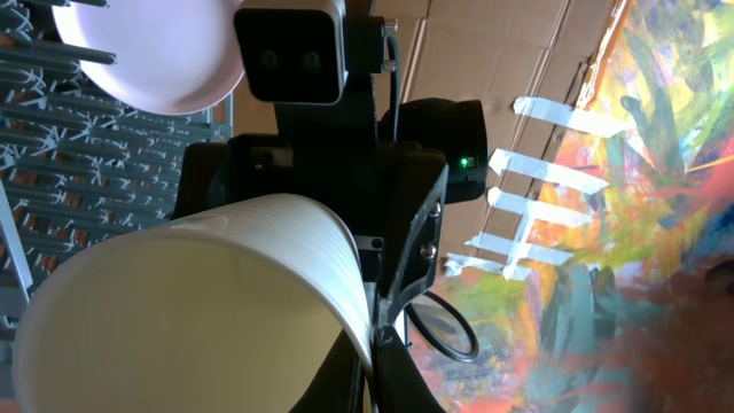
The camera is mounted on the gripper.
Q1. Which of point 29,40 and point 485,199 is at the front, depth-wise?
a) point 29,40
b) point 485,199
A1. a) point 29,40

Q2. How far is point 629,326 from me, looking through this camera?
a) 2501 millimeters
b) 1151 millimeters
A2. b) 1151 millimeters

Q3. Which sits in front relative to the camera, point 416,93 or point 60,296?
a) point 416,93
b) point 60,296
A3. b) point 60,296

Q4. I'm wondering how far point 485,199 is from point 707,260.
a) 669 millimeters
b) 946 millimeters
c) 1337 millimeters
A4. a) 669 millimeters

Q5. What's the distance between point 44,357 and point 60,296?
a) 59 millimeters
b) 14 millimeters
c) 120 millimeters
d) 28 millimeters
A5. b) 14 millimeters

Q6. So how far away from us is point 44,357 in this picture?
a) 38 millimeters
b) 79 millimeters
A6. b) 79 millimeters

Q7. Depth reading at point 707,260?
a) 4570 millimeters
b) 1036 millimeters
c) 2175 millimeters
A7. b) 1036 millimeters

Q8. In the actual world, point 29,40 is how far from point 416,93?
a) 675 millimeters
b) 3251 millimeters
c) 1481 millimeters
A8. a) 675 millimeters

